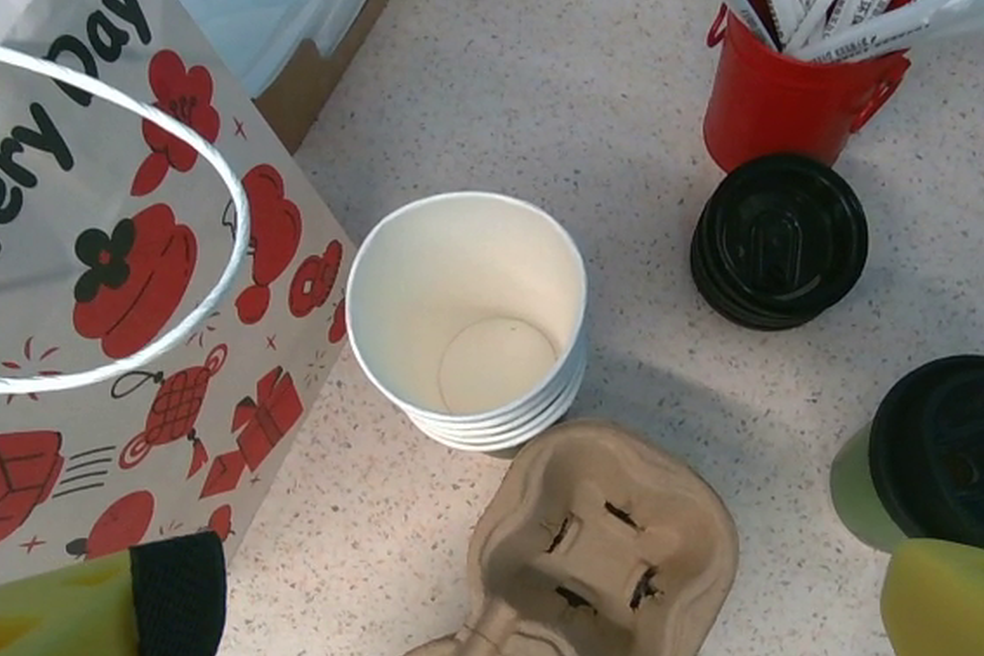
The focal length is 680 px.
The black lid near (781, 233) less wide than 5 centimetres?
no
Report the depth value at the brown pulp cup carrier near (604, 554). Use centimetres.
Somewhere near 32.7 centimetres.
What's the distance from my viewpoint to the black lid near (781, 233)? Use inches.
Looks like 14.7 inches.
